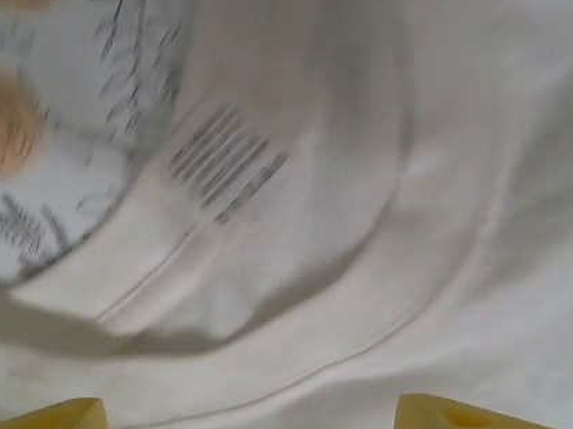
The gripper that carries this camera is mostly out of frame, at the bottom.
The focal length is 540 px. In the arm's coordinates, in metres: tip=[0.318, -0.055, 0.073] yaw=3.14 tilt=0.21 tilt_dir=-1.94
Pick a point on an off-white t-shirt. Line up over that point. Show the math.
Off-white t-shirt: pixel (410, 188)
Spot straight below the gripper: (234, 293)
Offset right in the image ~ 0.048 m
Offset up in the image ~ 0.028 m
Image right, in the arm's axes = (cos(yaw), sin(yaw)) = (cos(3.14), sin(3.14)) = (-1.000, 0.002)
Image up, in the arm's axes = (-sin(yaw), cos(yaw)) = (-0.002, -1.000)
Move = offset right * image right + offset up * image up = 0.048 * (-1.000, 0.002) + 0.028 * (-0.002, -1.000) = (-0.048, -0.028) m
Goal = tip + move = (0.318, -0.055) + (-0.048, -0.028) = (0.270, -0.083) m
Length of the move = sqrt((-0.048)**2 + (-0.028)**2) = 0.056 m
Lined up before moving (within 0.02 m)? 0.056 >= 0.02, so no
